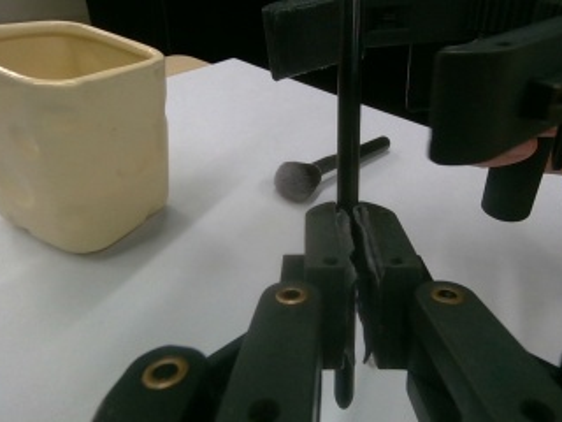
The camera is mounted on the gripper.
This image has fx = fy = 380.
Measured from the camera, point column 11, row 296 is 21.1 cm away.
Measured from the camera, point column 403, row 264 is 7.4 cm away.
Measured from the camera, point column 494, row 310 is 25.0 cm away.
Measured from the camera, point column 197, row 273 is 24.0 cm away.
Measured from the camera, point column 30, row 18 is 136.7 cm away.
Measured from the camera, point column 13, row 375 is 17.9 cm away.
